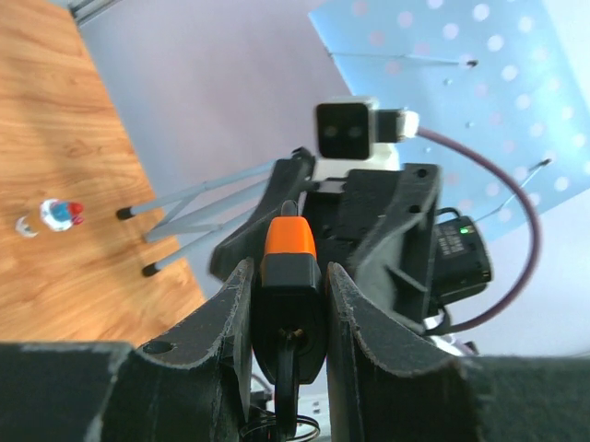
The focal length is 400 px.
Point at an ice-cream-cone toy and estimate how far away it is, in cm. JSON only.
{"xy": [54, 216], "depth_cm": 45.6}
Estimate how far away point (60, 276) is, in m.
0.498
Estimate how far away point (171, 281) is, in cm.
72.2
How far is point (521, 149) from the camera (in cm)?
54.4
